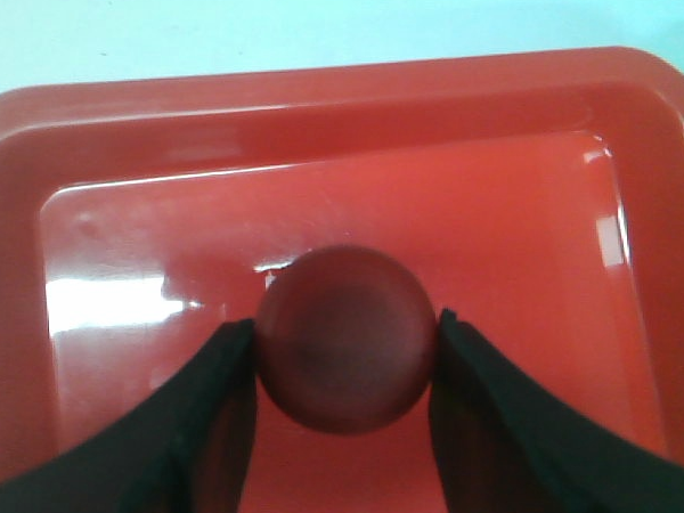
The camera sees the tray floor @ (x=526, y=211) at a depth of nine inches.
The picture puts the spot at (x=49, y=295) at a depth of seven inches.
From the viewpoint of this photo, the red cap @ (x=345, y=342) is four inches away.
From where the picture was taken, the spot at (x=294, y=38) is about eight inches away.
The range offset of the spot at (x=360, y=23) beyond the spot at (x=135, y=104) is two inches.
